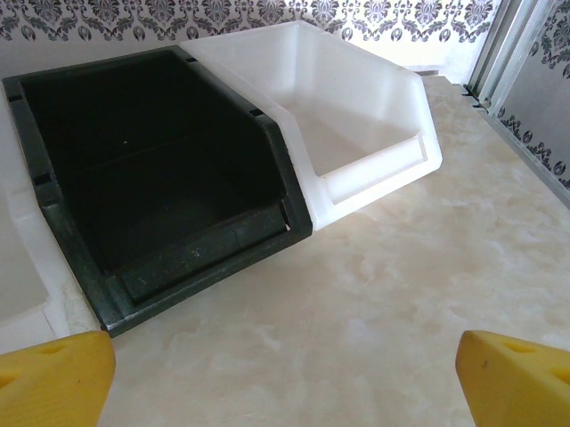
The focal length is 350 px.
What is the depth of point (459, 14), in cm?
40.3
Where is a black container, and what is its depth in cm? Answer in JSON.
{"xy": [166, 189], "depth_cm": 26.9}
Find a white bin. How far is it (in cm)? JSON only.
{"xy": [349, 110], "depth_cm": 30.6}
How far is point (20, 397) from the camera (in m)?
0.061
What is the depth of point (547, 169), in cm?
37.0
